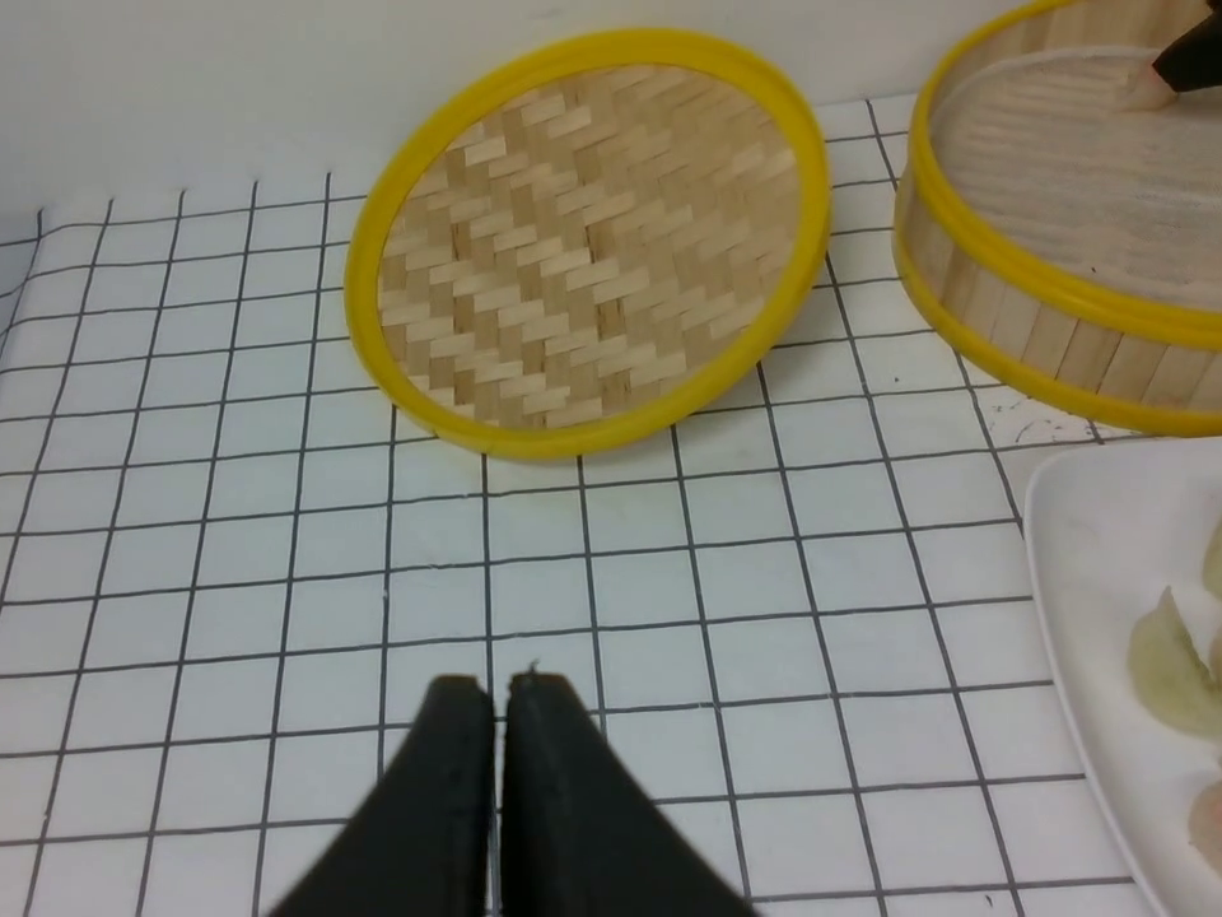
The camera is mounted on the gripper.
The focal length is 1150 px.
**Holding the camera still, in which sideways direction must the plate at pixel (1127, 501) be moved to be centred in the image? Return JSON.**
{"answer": "left"}

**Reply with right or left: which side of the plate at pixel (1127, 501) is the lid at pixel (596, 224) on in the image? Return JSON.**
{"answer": "left"}

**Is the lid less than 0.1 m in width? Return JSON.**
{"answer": false}

